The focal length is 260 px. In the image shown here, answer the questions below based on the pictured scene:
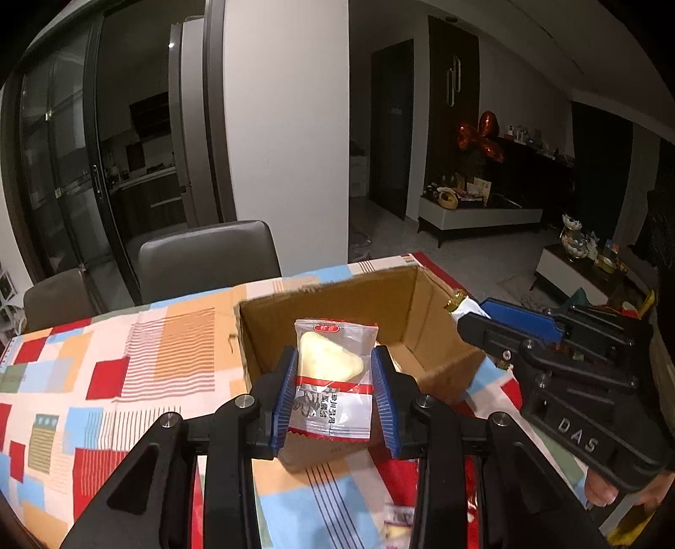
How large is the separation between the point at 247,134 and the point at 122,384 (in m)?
1.097

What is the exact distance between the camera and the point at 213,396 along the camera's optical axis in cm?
32.9

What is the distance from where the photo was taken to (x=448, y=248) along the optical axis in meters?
2.276

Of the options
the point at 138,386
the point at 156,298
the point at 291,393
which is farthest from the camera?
the point at 156,298

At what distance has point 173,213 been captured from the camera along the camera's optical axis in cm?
265.6

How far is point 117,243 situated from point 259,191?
0.899 metres

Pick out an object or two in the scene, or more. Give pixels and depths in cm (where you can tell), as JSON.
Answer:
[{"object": "low cabinet", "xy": [476, 212], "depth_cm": 216.4}, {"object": "open cardboard box", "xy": [425, 305], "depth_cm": 33.1}, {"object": "red band", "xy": [333, 381]}, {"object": "colourful patchwork cloth", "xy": [126, 360], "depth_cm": 36.2}]

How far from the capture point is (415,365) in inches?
14.57

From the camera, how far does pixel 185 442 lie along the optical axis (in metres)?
0.061

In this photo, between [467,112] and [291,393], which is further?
[467,112]

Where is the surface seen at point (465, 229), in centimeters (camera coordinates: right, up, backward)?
(135.6, 59.6, -241.2)

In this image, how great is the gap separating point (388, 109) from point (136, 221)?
3378mm

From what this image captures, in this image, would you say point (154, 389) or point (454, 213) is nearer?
point (154, 389)

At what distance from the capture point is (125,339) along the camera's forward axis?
0.404m

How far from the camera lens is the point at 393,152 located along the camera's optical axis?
267.8cm

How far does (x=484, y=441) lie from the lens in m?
0.060

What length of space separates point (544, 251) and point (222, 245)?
2.073 meters

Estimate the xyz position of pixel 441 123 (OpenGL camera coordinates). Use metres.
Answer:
(1.001, 1.538, -1.938)
